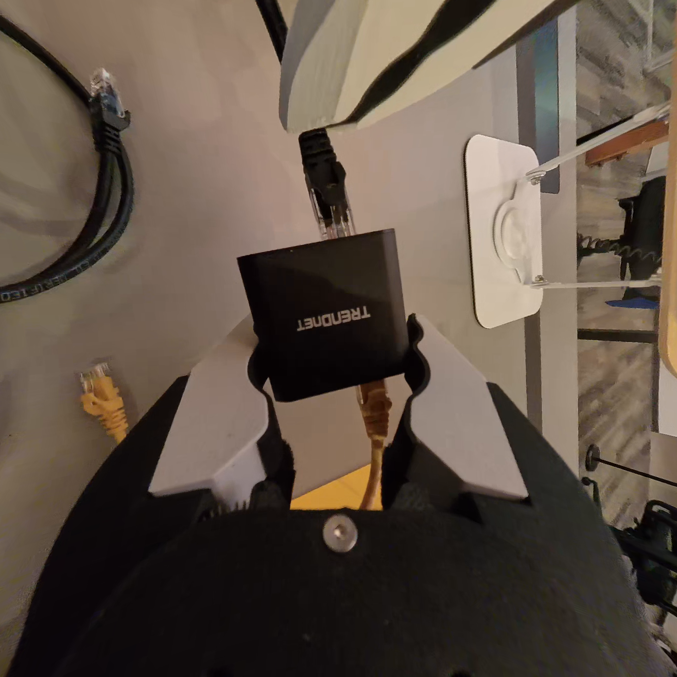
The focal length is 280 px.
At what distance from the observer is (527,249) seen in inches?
15.38

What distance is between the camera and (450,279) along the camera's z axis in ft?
1.061

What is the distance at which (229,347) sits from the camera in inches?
4.02

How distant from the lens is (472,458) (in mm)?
66

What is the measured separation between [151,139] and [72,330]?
0.398 feet

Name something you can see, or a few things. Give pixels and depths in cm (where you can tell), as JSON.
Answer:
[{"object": "table", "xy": [183, 220], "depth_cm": 18.3}, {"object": "clear stand", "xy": [501, 230]}, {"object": "black switch", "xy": [322, 318], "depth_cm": 9.3}, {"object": "yellow cord", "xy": [373, 414]}]

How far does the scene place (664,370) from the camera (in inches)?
129.64

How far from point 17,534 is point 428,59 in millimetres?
276

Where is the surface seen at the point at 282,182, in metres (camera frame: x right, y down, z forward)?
(-0.042, -0.118, 0.215)

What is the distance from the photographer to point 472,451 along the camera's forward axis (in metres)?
0.068

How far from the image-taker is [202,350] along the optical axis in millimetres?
193

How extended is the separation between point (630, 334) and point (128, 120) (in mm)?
2139

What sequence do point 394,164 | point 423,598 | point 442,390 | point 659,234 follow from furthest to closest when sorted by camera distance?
point 659,234, point 394,164, point 442,390, point 423,598

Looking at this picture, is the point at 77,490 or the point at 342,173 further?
the point at 77,490

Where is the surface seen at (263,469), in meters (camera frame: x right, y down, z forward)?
(-0.019, 0.033, 0.072)

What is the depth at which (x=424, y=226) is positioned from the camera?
0.971 ft

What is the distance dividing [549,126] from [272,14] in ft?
1.687

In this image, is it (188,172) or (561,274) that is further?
(561,274)
